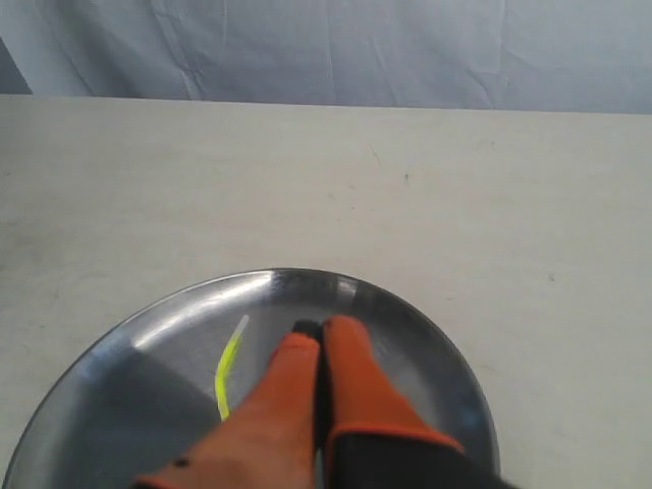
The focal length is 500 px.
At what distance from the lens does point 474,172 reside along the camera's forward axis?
0.51m

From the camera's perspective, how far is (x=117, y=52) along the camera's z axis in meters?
0.90

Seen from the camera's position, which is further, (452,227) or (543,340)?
(452,227)

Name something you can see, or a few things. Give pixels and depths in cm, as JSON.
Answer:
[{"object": "plate", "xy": [154, 317], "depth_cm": 35.9}]

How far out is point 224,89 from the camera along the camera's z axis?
892mm

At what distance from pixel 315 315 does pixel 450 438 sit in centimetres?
12.5

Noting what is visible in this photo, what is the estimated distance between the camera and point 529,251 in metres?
0.40

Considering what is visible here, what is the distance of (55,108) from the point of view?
0.77 metres

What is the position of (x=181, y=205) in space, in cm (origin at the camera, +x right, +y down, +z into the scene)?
(-14.4, -1.8, 50.8)

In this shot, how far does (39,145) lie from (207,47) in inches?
12.79

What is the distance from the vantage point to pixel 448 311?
0.36 metres

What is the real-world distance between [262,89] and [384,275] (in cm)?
56.8

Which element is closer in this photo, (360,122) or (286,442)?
(286,442)

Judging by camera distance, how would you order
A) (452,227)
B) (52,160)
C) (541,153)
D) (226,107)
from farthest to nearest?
(226,107)
(52,160)
(541,153)
(452,227)

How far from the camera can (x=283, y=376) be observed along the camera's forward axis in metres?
0.09

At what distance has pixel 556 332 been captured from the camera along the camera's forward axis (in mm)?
336

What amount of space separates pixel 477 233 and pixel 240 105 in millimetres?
416

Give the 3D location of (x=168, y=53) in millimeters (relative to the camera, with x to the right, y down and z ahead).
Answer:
(-271, -295, 879)
